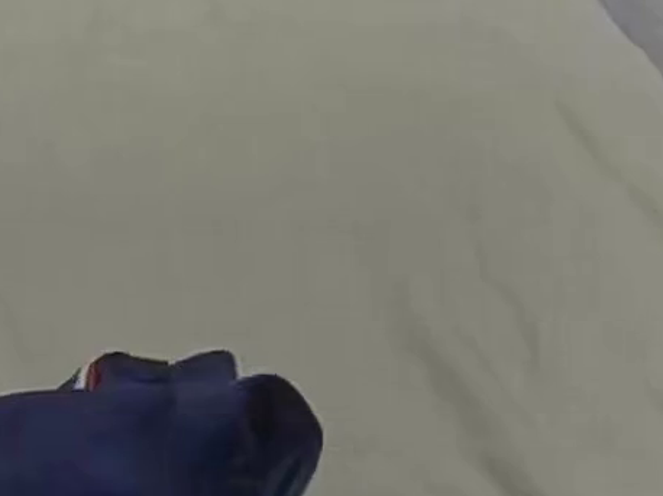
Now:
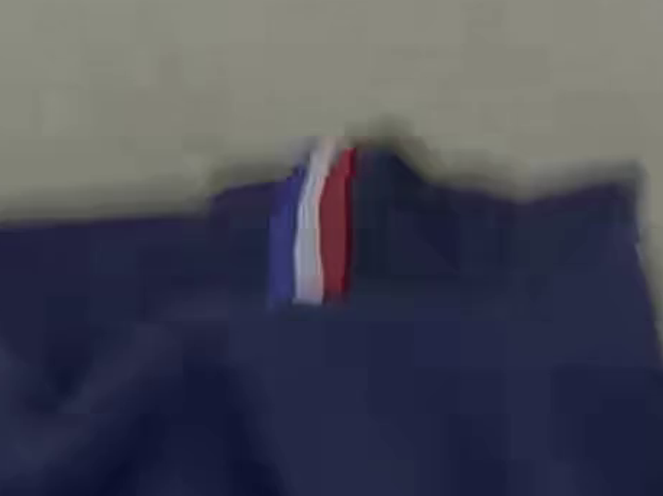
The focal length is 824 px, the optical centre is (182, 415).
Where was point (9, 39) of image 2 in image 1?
out of view
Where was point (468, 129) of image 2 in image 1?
[197, 347]
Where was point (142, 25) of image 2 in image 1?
[44, 314]
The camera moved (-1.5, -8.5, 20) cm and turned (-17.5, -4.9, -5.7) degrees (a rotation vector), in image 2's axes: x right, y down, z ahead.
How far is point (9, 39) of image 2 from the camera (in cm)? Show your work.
Match in image 1: out of view, so can't triangulate
Depth by eye ≈ 20.7 cm
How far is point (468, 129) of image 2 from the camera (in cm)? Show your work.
Match in image 1: (197, 347)
Lens distortion: too large to triangulate
Depth by eye ≈ 17.4 cm
